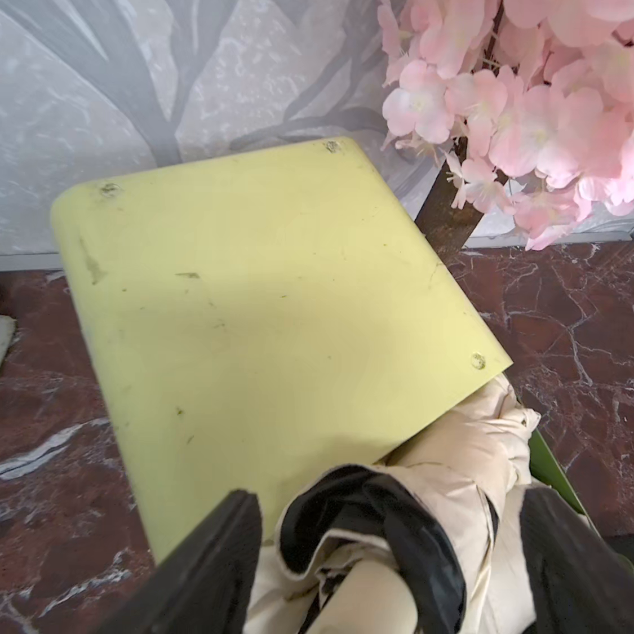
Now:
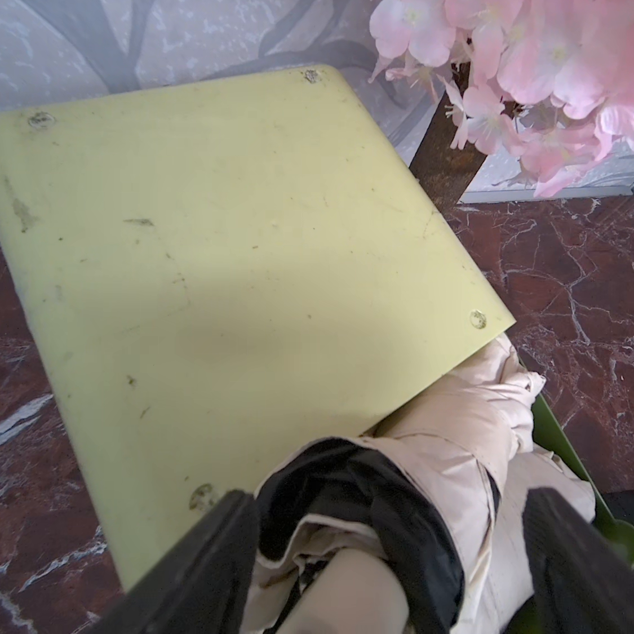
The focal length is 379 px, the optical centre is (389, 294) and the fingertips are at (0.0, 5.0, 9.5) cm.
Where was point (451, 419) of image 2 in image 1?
[454, 449]
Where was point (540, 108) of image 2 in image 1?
[528, 176]
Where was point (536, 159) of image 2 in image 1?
[527, 217]
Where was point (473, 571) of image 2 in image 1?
[474, 587]
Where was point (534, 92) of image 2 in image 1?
[520, 167]
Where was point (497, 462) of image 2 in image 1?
[496, 489]
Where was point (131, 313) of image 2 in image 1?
[180, 353]
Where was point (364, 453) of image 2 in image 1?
[377, 477]
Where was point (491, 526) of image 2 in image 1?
[490, 545]
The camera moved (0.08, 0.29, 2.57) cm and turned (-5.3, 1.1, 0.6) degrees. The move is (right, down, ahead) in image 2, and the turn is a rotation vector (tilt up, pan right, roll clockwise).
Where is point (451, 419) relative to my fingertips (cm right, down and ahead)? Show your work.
In image 1: (454, 449)
Lens distortion: small, but non-square pixels can throw off triangulation
Depth ≈ 15.7 cm
Right of the camera ≈ 2.6 cm
Down from the camera ≈ 4.8 cm
Offset = (right, down, depth) - fingertips = (2.6, 4.8, 15.7) - (0.0, 5.0, 9.5) = (2.6, -0.2, 6.2) cm
Between the fingers? no
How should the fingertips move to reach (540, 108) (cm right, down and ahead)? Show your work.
In image 1: (528, 176)
Lens distortion: small
Without the rotation = (528, 176) rotated by (5.3, -1.1, -0.6) degrees = (523, 136)
Parallax in y = 136 - 108 = 28 px
Pixels from centre = 136 - 294 = -158 px
Depth = (focal length · move down - pixels from centre · move ahead) / parallax = (379 · 0.29 - (-158) · 2.57) / 28 = (109.91 - (-406.06)) / 28 = 515.97 / 28 = 18.4 cm
Right of the camera ≈ 7.3 cm
Down from the camera ≈ -8.5 cm
Offset = (right, down, depth) - fingertips = (7.3, -8.5, 18.4) - (0.0, 5.0, 9.5) = (7.3, -13.5, 8.9) cm
Between the fingers? no
